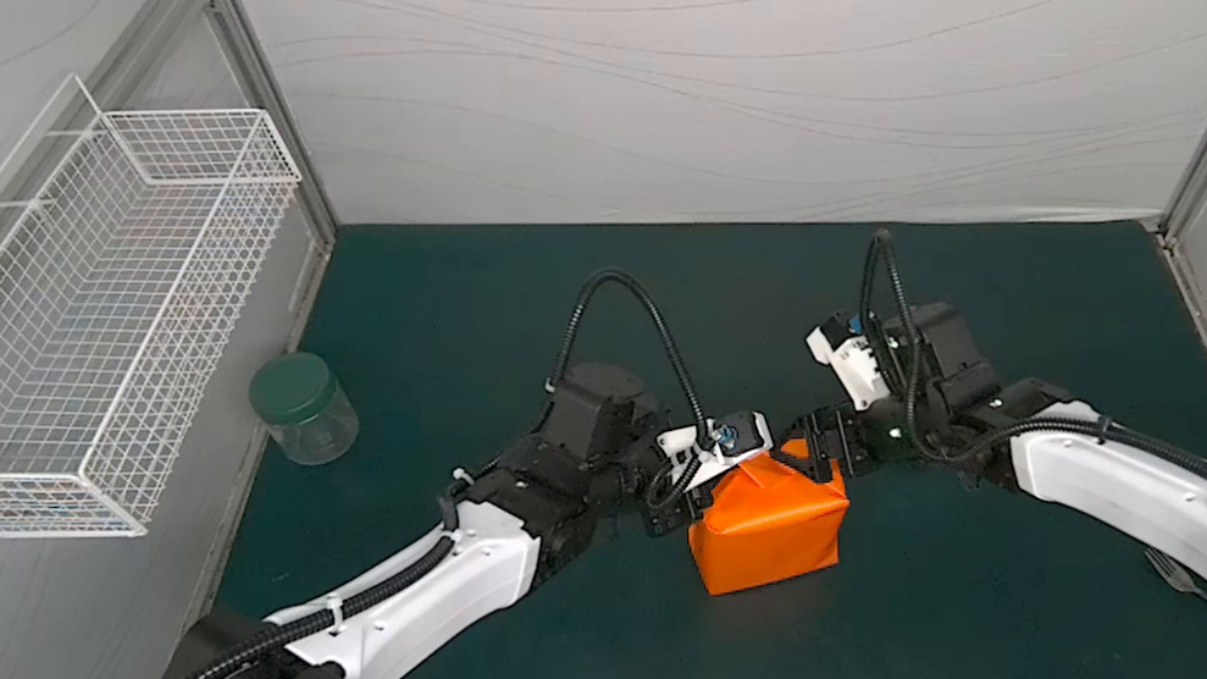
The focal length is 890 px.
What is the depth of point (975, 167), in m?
1.21
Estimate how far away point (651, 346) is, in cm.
71.8
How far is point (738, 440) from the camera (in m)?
0.72
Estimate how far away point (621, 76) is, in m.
1.10
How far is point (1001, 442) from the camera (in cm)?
64.2
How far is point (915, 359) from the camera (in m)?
0.72
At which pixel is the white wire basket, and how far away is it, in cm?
(50, 364), 70.0 cm
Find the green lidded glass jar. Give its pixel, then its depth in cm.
(314, 419), 94.0 cm
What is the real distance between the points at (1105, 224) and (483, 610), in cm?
105.8
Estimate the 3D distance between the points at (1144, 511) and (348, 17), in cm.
94.5
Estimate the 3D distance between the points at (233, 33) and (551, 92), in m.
0.36
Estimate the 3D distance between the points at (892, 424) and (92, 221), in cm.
70.7
